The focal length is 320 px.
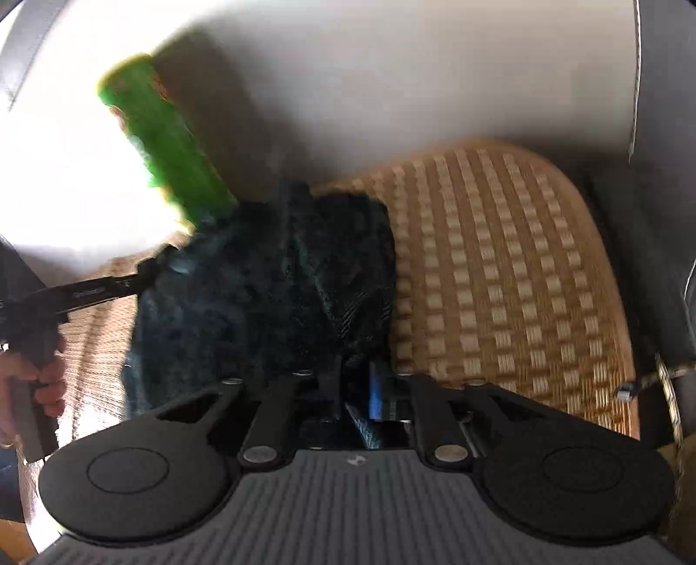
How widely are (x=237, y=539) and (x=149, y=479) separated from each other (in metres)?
0.021

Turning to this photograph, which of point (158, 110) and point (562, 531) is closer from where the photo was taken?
point (562, 531)

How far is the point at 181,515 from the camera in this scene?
37 millimetres

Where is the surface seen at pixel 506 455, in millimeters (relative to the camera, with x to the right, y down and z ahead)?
(30, 32, 53)

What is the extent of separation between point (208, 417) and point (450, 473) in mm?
56

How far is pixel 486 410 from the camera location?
0.071m

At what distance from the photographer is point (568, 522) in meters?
0.033

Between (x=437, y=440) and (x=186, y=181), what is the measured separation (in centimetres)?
27.5

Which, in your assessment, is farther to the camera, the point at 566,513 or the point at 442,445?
the point at 442,445

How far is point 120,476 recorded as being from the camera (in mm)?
41

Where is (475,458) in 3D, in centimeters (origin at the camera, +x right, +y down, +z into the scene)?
(2.4, 3.3, 5.5)

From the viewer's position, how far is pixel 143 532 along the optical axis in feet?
0.102

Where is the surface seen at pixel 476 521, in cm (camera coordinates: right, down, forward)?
(2.0, 3.7, 3.9)

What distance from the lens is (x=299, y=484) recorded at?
0.162 feet

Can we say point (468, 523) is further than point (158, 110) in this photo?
No

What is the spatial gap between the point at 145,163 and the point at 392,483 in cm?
28.2

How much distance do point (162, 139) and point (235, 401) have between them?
24.4cm

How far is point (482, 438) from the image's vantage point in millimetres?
65

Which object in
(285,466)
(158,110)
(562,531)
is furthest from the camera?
(158,110)

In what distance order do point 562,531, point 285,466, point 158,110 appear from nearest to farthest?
point 562,531, point 285,466, point 158,110

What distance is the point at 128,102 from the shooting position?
178mm

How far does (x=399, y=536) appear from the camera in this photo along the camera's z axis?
38 mm

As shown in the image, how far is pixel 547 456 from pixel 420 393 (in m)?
0.040
